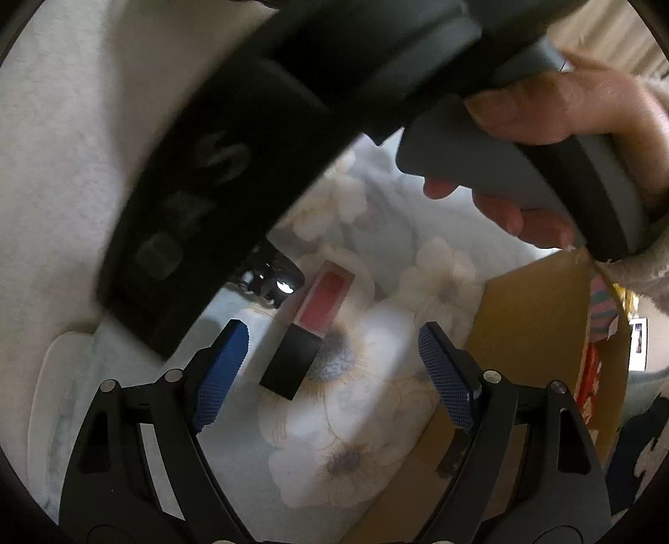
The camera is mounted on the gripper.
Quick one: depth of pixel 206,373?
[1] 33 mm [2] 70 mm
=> [2] 70 mm
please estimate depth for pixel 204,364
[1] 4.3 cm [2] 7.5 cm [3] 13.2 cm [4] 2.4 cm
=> [2] 7.5 cm
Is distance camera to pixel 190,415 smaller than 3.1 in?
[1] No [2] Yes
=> [2] Yes
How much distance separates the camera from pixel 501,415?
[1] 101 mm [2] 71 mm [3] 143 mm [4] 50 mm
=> [4] 50 mm
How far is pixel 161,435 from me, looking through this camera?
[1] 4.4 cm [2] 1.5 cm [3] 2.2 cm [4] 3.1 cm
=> [1] 4.4 cm
